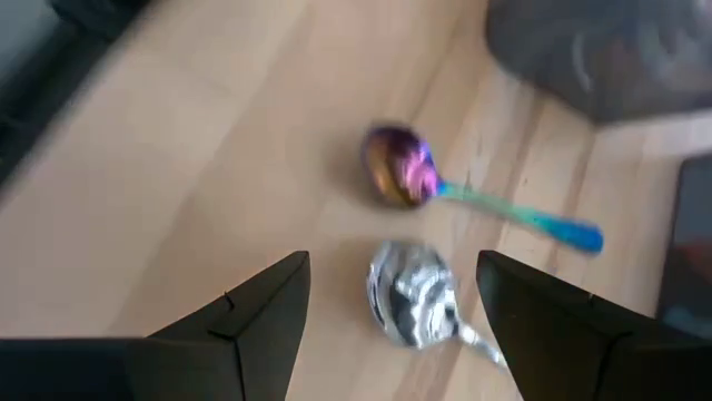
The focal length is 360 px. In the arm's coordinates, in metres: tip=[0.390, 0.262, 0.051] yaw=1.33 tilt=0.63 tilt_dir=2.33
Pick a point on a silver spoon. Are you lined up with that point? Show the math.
Silver spoon: at (412, 295)
Where the gripper would land, going straight down: (341, 263)
Error right in the image ~ 0.023 m
Error up in the image ~ -0.012 m
Image right, in the arm's axes = (cos(yaw), sin(yaw)) = (cos(1.33), sin(1.33)) = (0.238, 0.971)
Image up, in the arm's axes = (-sin(yaw), cos(yaw)) = (-0.971, 0.238)
Move = error right * image right + error up * image up = 0.023 * (0.238, 0.971) + (-0.012) * (-0.971, 0.238) = (0.017, 0.019) m
New position = tip + move = (0.390, 0.262) + (0.017, 0.019) = (0.407, 0.281) m
Length of the move = sqrt(0.017**2 + 0.019**2) = 0.025 m
Lined up (within 0.02 m)? 0.025 >= 0.02, so no
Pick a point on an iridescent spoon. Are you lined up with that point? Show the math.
Iridescent spoon: at (402, 177)
Where the gripper would land, going straight down: (341, 263)
Error right in the image ~ 0.019 m
Error up in the image ~ 0.036 m
Image right, in the arm's axes = (cos(yaw), sin(yaw)) = (cos(1.33), sin(1.33)) = (0.238, 0.971)
Image up, in the arm's axes = (-sin(yaw), cos(yaw)) = (-0.971, 0.238)
Move = error right * image right + error up * image up = 0.019 * (0.238, 0.971) + 0.036 * (-0.971, 0.238) = (-0.030, 0.027) m
New position = tip + move = (0.390, 0.262) + (-0.030, 0.027) = (0.360, 0.289) m
Length of the move = sqrt((-0.030)**2 + 0.027**2) = 0.040 m
Lined up (within 0.02 m)? 0.040 >= 0.02, so no
